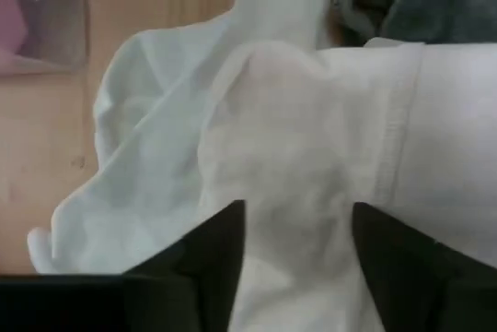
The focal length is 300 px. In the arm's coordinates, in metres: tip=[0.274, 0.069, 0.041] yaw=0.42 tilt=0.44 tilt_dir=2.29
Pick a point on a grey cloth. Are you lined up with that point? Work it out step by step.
Grey cloth: at (428, 21)
Spot straight below the gripper: (302, 218)
Gap right in the image ≈ 0.051 m
Gap up in the image ≈ 0.078 m
Image right, in the arm's axes = (cos(yaw), sin(yaw)) = (cos(0.42), sin(0.42)) = (0.913, 0.408)
Image up, in the arm's axes = (-sin(yaw), cos(yaw)) = (-0.408, 0.913)
Move = gap right × image right + gap up × image up = 0.051 × (0.913, 0.408) + 0.078 × (-0.408, 0.913) = (0.015, 0.092) m
Target = tip + move = (0.274, 0.069) + (0.015, 0.092) = (0.289, 0.161) m
Distance to move = √(0.015² + 0.092²) = 0.093 m
Lined up (within 0.02 m)? 0.093 ≥ 0.02, so no
